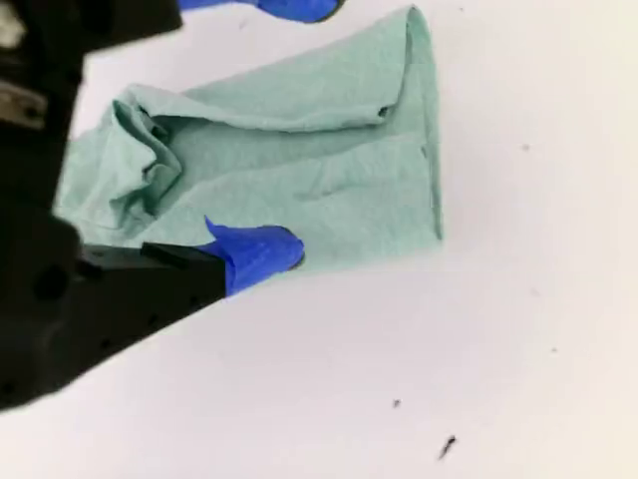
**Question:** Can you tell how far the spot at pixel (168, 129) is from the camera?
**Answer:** 26.9cm

